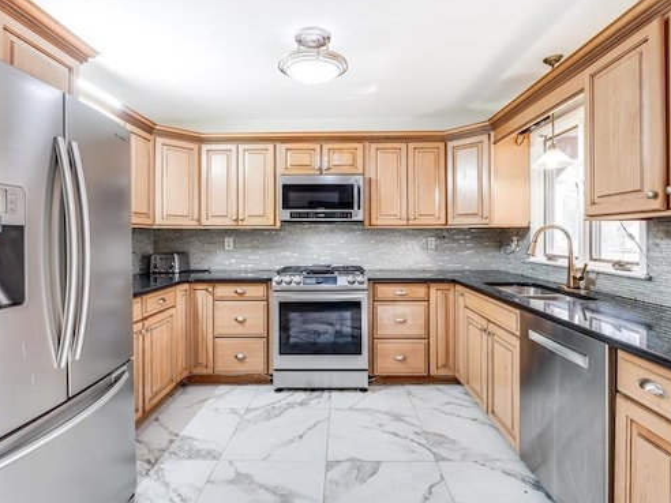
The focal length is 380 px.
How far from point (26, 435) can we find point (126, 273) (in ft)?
2.28

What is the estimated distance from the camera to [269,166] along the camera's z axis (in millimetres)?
3412

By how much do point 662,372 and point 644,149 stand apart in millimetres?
904

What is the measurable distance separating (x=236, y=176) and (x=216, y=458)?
7.40ft

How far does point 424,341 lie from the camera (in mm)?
3182

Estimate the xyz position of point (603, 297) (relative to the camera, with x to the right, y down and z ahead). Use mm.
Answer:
(1531, 261, 2162)

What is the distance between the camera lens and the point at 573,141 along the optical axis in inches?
108

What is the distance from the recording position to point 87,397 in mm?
1472

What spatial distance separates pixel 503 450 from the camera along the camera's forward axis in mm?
2221

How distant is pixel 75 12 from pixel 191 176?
1.60 metres

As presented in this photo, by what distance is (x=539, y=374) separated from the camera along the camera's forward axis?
1.81 m

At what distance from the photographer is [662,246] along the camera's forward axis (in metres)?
1.86

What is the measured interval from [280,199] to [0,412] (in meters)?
2.49

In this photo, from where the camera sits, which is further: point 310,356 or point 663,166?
point 310,356

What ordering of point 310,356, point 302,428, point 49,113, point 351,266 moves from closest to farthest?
1. point 49,113
2. point 302,428
3. point 310,356
4. point 351,266

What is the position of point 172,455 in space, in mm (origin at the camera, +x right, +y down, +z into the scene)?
(-924, 1155, 2176)

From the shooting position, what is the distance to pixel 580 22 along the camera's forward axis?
1.98m

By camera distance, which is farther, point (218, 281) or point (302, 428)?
point (218, 281)

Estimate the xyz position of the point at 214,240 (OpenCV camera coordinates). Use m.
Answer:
(-1.21, -0.12, 3.76)

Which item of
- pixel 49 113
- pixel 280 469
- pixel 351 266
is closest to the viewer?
pixel 49 113

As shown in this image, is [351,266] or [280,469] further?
[351,266]

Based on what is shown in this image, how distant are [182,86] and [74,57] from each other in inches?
44.1

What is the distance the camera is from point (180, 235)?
374cm
